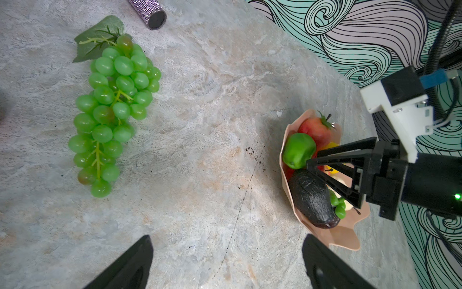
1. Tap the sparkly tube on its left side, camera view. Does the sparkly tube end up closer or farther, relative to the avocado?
closer
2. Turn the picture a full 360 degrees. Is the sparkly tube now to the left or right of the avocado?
left
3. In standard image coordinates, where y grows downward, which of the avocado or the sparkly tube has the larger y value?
the avocado
